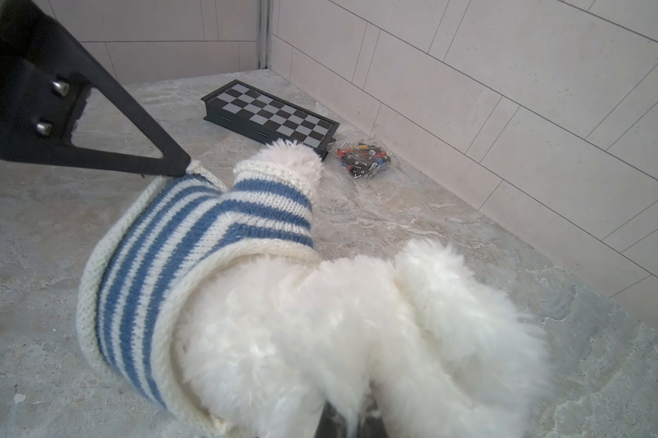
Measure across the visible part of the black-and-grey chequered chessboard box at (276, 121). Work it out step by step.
True size ≈ 25.0 cm
Endpoints: (208, 94), (328, 143)
Size in pixels = √((328 - 208)² + (143 - 94)²) = 130 px
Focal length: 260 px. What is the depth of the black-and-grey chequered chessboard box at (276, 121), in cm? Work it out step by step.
Distance = focal length · true size / size in pixels = 260 · 25.0 / 130 = 50.0 cm
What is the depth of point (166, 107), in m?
0.510
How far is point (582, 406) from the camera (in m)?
0.355
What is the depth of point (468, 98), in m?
0.532
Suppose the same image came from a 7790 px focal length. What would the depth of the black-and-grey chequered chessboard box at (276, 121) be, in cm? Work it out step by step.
Distance = focal length · true size / size in pixels = 7790 · 25.0 / 130 = 1498.1 cm
